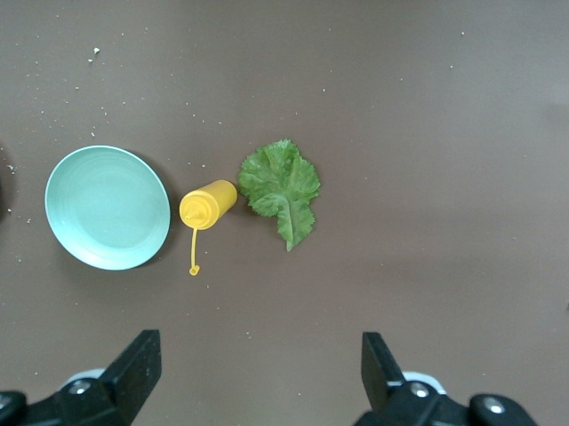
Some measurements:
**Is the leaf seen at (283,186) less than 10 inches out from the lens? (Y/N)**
N

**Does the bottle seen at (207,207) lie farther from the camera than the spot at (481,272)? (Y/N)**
N

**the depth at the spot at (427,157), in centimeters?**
52.3 centimeters

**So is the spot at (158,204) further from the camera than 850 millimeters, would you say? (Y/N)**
N

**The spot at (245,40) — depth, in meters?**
0.496 meters

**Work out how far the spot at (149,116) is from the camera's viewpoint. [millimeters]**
524 millimeters

